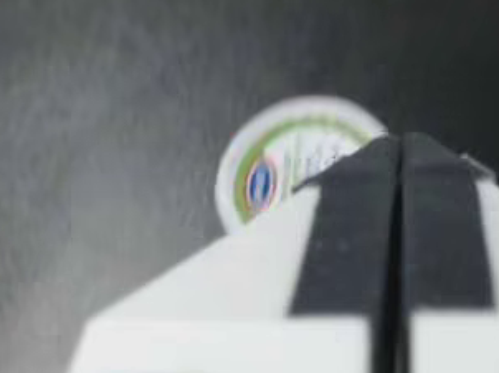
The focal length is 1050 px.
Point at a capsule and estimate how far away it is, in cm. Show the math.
Pixel: (281, 160)
Opposite edges: (216, 193), (353, 102)
Apparent span = sqrt((353 - 216)^2 + (193 - 102)^2) = 164 px
Actual span ≈ 4.6 cm
Depth = focal length * actual span / apparent span = 1050 * 4.6 / 164 = 29.5 cm
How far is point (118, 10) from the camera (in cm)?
36.7
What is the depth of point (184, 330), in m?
0.071
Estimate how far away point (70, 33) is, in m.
0.365
